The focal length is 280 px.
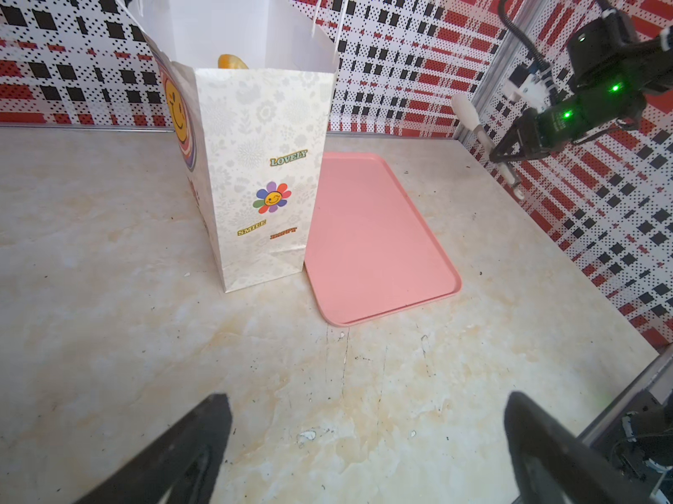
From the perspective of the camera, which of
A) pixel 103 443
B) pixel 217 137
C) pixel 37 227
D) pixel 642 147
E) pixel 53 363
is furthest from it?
pixel 642 147

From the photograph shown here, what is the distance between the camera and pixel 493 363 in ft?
1.366

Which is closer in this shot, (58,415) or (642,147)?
(58,415)

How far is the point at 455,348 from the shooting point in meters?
0.419

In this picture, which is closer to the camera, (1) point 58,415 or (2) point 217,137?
(2) point 217,137

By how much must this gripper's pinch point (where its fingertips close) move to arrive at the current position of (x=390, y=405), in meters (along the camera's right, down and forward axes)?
(0.060, 0.130, 0.258)

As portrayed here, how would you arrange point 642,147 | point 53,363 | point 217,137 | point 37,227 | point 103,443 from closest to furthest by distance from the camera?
point 217,137, point 103,443, point 53,363, point 37,227, point 642,147

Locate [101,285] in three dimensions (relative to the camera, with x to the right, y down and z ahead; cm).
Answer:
(-28.0, 3.8, 37.3)

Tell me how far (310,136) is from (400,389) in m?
0.309

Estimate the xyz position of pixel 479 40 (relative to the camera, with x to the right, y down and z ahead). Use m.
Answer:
(0.378, -0.522, 0.704)

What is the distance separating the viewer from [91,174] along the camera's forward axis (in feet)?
1.547

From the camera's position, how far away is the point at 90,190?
0.454m

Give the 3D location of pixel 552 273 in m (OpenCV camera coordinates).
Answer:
(0.480, 0.045, 0.580)

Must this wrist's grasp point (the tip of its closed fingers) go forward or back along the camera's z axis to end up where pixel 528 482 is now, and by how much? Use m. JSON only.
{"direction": "back", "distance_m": 0.019}

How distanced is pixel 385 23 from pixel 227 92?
1.860 ft

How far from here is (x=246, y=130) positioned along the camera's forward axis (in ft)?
0.802

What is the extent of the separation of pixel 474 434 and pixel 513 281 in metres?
0.308

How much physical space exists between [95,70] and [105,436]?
0.536 m

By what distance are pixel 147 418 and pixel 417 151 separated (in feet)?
2.460

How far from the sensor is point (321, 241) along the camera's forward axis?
485 millimetres

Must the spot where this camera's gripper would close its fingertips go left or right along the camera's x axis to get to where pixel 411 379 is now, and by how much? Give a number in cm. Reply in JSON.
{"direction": "right", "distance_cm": 9.4}

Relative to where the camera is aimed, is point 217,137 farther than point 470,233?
No

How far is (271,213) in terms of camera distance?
0.326m

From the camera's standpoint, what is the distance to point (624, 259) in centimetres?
58.9

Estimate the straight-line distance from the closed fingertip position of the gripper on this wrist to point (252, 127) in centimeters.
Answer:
22.6

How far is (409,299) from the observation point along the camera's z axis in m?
0.452

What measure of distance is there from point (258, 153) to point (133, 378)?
10.12 inches
